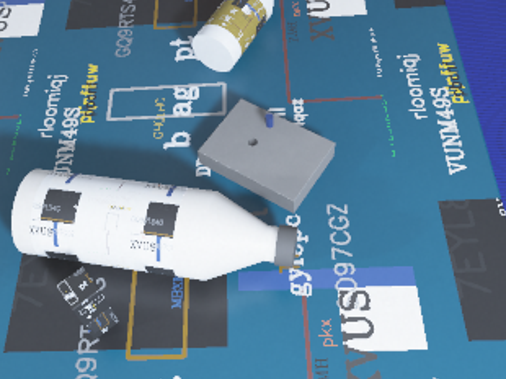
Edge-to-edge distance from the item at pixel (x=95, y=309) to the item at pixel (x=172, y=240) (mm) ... 17
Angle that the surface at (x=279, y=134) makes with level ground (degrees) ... 1
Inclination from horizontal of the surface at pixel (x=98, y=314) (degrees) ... 90
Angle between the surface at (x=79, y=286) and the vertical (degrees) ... 90
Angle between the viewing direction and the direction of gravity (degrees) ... 32
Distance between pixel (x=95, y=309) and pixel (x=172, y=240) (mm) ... 71
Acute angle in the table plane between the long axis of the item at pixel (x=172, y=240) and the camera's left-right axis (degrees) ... 10
